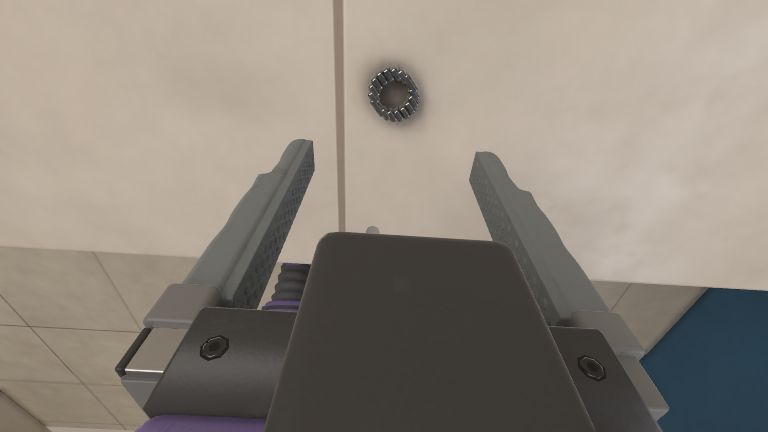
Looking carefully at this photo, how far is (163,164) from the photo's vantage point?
292 mm

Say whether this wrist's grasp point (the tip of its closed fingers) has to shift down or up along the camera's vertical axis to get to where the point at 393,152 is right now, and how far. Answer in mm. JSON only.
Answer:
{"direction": "up", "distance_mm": 27}

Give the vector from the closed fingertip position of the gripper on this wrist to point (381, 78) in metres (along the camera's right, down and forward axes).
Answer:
(-0.007, -0.070, 0.065)

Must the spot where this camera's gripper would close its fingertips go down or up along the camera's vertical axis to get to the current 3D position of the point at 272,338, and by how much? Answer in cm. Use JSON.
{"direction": "down", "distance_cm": 5.1}

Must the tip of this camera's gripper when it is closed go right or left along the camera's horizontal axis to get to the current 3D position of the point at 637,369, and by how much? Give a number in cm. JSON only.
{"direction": "right", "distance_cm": 5.0}

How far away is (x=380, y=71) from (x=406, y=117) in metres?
0.04

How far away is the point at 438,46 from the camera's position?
232 millimetres

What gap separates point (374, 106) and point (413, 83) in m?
0.03

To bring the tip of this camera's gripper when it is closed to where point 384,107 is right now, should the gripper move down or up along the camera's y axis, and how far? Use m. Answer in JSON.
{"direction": "up", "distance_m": 0.054}

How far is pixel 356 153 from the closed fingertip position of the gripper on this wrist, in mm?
122

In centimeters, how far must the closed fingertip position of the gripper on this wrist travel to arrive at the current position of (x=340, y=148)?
12.4

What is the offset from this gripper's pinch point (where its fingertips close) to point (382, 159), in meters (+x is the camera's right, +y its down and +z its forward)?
(-0.006, -0.021, 0.118)

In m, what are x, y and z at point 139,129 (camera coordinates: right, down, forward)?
(-0.206, -0.073, 0.273)

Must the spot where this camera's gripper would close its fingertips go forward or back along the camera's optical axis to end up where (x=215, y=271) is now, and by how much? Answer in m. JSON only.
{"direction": "back", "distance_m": 0.082}

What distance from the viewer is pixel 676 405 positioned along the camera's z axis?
1.58 metres

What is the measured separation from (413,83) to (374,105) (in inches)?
1.28

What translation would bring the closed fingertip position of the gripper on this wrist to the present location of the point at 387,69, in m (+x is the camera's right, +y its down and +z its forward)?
(-0.002, -0.075, 0.062)

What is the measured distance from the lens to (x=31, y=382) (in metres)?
2.10

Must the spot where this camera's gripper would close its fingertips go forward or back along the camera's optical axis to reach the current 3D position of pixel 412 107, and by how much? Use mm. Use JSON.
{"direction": "forward", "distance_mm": 77}

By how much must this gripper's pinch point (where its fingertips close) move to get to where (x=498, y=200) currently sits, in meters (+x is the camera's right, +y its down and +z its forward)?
(0.040, 0.022, -0.039)
